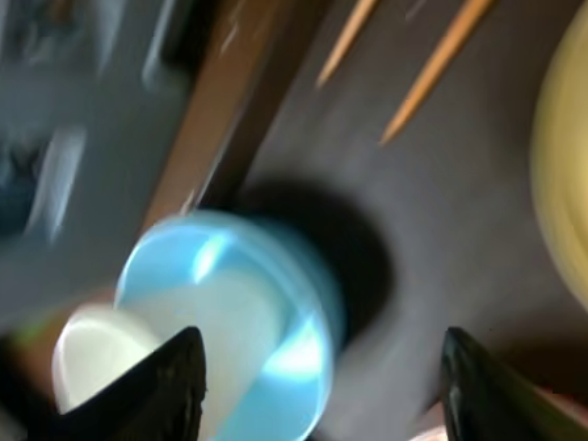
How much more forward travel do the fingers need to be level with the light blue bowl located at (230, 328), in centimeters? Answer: 8.5cm
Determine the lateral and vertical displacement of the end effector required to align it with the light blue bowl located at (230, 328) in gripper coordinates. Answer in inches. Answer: left by 1.6in and down by 2.5in
